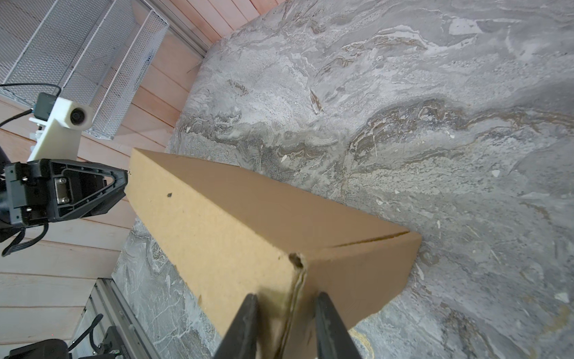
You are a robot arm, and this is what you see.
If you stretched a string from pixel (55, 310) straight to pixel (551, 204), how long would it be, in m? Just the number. 0.944
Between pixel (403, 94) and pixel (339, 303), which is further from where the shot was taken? pixel (403, 94)
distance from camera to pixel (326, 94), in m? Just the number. 0.341
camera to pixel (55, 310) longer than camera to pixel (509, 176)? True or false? true
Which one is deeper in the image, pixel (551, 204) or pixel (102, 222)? pixel (102, 222)
